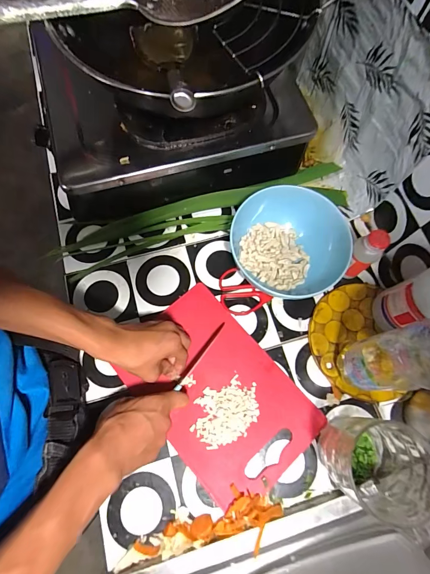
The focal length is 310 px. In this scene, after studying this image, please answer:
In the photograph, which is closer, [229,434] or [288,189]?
[229,434]

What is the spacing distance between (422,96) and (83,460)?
54.8 cm

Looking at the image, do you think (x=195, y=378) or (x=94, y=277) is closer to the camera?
(x=195, y=378)

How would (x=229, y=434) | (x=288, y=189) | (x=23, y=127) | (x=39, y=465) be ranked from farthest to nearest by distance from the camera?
1. (x=23, y=127)
2. (x=288, y=189)
3. (x=229, y=434)
4. (x=39, y=465)

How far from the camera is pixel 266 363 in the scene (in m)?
0.453

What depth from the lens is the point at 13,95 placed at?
1528 mm

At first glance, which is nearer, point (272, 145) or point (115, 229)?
point (272, 145)

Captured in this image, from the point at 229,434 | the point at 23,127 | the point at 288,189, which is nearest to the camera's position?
the point at 229,434

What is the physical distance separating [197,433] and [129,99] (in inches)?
18.09

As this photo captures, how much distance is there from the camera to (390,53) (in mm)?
391

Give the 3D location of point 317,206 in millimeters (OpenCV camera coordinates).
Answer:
(154, -120, 463)

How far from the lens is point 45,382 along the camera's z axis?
34.4 centimetres

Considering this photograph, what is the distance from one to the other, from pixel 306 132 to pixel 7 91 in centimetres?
176.2

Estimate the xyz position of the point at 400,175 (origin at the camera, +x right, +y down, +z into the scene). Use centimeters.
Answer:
(26.0, -15.7, 43.3)

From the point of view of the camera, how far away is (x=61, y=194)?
52.3cm

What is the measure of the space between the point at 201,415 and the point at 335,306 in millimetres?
256

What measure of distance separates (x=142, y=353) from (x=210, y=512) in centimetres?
22.1

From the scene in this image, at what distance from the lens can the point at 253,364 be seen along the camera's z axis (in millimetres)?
450

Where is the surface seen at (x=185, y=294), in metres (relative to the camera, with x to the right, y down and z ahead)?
(-0.046, 0.012, 0.484)

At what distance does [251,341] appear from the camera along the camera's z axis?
1.519 feet

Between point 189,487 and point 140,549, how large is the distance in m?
0.087

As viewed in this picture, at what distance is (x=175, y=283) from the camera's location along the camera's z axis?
49.4 centimetres

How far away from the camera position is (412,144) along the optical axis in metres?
0.402
